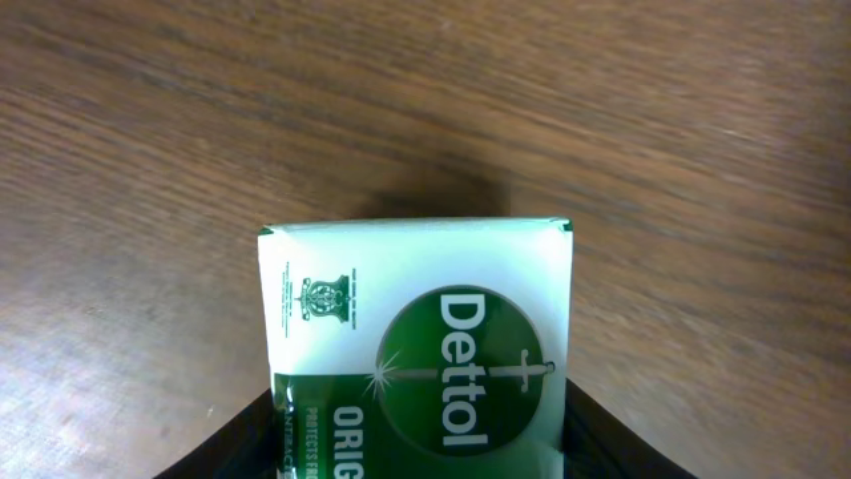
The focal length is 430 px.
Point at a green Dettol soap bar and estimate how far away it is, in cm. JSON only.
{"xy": [418, 306], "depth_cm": 7.2}
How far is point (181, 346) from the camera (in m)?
0.105
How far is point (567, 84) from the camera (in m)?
0.107
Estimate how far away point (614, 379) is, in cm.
10.6
